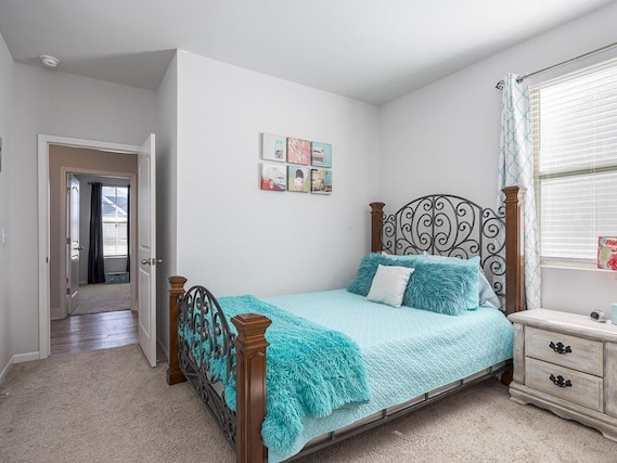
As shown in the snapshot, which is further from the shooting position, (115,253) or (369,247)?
(115,253)

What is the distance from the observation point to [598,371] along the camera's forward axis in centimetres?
197

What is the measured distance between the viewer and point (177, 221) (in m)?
2.86

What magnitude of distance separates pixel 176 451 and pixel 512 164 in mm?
2944

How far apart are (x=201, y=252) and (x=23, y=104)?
6.96 feet

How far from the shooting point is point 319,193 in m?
3.61

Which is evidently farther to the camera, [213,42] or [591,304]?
[213,42]

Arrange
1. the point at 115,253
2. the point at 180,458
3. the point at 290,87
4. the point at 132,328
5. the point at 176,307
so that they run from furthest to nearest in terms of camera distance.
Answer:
1. the point at 115,253
2. the point at 132,328
3. the point at 290,87
4. the point at 176,307
5. the point at 180,458

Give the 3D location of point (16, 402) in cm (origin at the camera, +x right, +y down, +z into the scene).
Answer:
(-198, 116, 238)

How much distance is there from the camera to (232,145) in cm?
312

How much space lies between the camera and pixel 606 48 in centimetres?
220

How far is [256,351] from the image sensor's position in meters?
1.44

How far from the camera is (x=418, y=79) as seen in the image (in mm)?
3381

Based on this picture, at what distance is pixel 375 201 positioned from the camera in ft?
13.4

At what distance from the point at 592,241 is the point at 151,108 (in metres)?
4.12

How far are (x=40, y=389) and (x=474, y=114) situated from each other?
412 centimetres

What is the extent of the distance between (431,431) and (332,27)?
9.11 feet

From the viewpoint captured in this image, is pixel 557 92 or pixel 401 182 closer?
pixel 557 92

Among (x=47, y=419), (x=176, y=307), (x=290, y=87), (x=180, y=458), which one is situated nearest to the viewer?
(x=180, y=458)

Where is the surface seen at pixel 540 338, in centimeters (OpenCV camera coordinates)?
(151, 70, 223)

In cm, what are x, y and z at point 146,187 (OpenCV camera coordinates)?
(-144, -40, 312)

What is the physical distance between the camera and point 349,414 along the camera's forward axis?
1.65 metres

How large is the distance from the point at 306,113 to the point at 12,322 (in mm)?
3328
